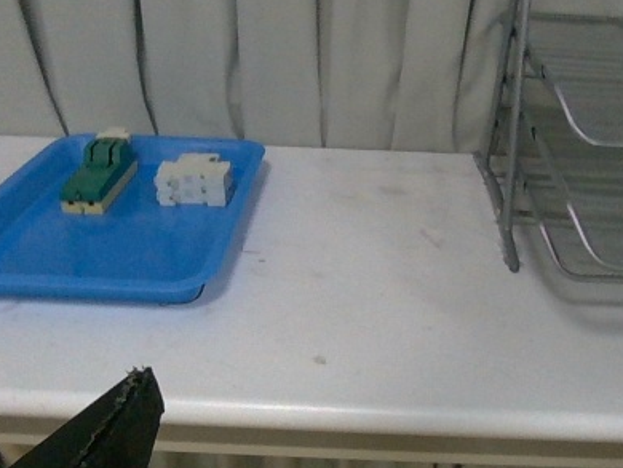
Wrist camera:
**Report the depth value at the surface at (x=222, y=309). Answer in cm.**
54.6 cm

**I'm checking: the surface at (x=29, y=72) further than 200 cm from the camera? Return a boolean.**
false

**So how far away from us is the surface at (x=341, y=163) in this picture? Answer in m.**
0.797 m

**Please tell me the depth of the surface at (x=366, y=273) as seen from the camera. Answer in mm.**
588 mm

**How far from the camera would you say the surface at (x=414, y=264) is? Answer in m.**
0.603 m

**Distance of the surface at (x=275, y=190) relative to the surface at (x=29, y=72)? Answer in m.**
0.344 m

